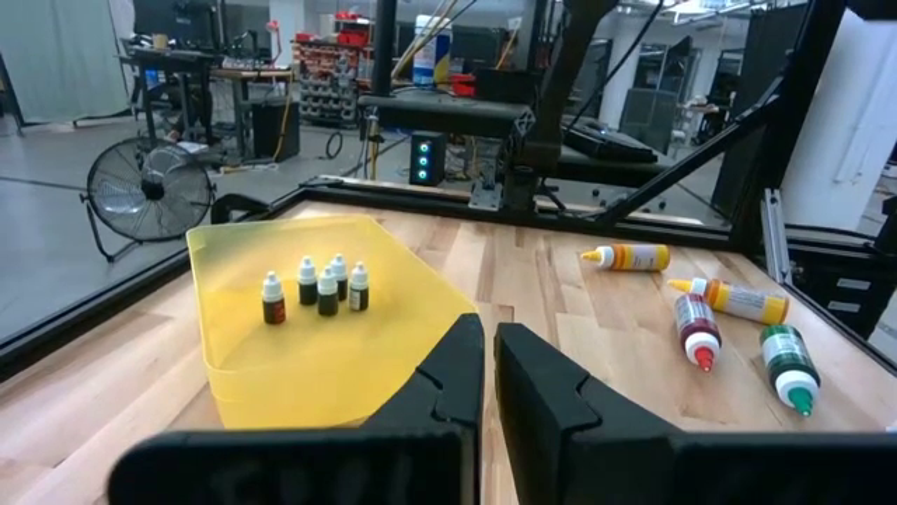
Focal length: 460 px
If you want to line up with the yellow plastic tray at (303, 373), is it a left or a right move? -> Left
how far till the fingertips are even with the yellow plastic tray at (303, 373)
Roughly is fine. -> About 16 cm
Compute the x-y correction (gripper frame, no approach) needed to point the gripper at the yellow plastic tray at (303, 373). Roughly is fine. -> 11 cm to the left; 12 cm down
